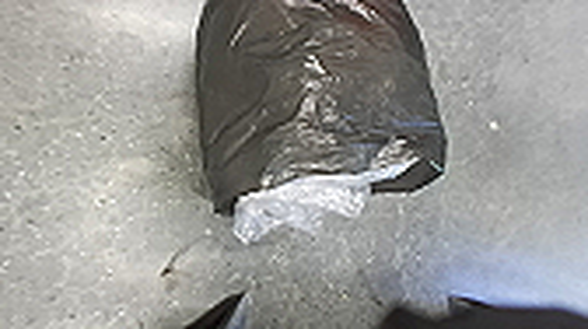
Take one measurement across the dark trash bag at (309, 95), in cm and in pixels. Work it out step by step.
True span ≈ 24.7 cm
Edge pixels: (200, 108), (430, 82)
Span in the image = √((430 − 200)² + (108 − 82)²) = 231 px
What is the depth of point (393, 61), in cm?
32.0
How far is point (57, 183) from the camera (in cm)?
41.0
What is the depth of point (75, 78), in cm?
41.5
